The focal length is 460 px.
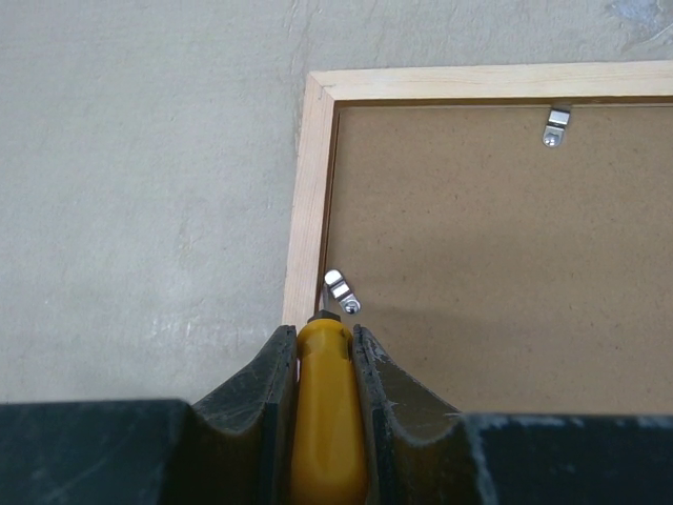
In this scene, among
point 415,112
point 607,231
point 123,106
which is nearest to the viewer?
point 607,231

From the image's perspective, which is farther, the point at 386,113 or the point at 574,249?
the point at 386,113

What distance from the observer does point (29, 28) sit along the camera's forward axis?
0.284m

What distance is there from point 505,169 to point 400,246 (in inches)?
2.21

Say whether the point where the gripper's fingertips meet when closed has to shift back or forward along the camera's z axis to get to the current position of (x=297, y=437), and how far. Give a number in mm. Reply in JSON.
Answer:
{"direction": "back", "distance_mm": 52}

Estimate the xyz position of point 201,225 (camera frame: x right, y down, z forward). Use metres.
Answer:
(-0.071, -0.014, 0.238)

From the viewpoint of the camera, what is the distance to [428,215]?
0.203 metres

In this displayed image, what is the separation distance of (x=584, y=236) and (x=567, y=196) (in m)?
0.018

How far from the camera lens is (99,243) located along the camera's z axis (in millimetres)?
250

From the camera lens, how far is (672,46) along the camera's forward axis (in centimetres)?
19.7

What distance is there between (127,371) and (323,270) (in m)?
0.120

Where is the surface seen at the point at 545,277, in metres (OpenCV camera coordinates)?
(0.087, 0.010, 0.189)

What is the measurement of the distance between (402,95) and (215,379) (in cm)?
16.2

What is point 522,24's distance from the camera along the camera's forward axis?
214 millimetres

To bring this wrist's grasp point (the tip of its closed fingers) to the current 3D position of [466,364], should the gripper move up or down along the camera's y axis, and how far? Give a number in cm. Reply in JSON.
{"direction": "down", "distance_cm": 1.9}

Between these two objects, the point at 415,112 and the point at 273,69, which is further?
the point at 273,69

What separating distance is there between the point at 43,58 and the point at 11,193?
0.085 metres

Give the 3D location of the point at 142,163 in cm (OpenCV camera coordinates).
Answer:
(-10.7, -4.9, 25.1)

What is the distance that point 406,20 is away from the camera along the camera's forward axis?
229mm

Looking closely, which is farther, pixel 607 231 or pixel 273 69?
pixel 273 69

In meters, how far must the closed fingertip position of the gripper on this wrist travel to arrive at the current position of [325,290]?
0.061

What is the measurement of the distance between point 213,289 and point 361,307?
0.257ft

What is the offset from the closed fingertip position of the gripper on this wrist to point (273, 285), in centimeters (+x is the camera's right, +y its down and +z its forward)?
(-2.8, -1.2, 7.6)

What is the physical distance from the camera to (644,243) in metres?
0.183

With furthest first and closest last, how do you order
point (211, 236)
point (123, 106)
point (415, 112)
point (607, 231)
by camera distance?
point (123, 106) → point (211, 236) → point (415, 112) → point (607, 231)

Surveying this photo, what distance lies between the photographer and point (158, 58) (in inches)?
10.19

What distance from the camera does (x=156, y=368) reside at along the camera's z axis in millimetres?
233
